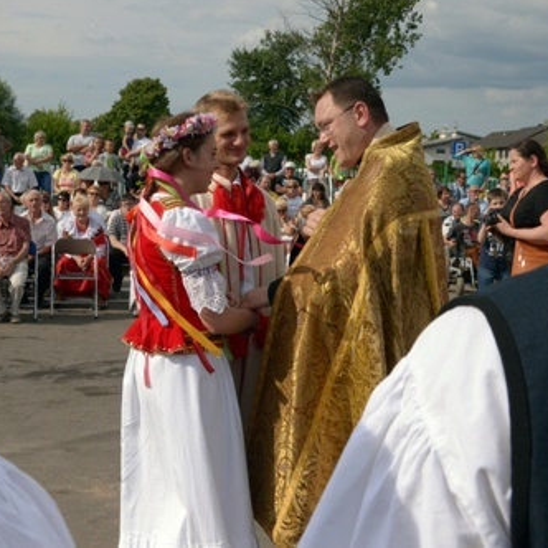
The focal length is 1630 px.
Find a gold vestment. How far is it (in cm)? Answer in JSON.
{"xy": [342, 329], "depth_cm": 473.1}
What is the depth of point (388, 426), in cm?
287.1
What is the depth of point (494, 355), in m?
2.799
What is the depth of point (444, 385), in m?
2.828
